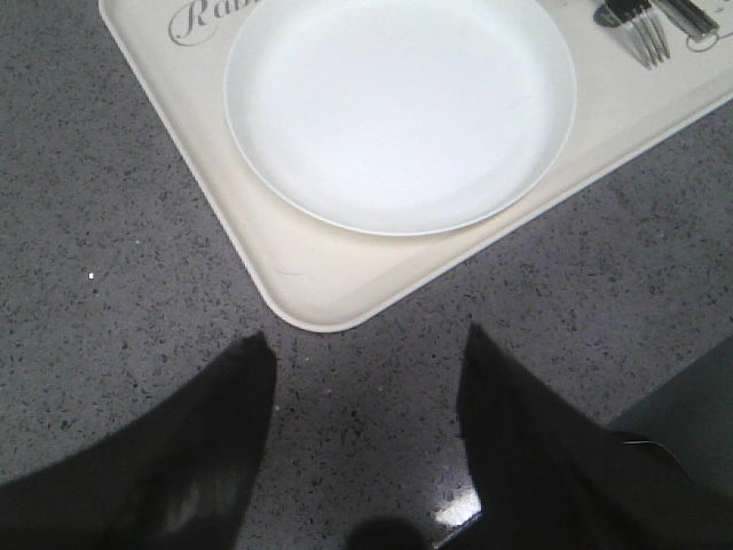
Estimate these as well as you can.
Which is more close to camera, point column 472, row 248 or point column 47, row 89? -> point column 472, row 248
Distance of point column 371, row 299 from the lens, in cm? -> 27.1
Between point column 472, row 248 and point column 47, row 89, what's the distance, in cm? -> 25.7
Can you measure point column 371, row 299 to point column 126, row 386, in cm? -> 11.9
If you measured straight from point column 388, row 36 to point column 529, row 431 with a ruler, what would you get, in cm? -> 29.1
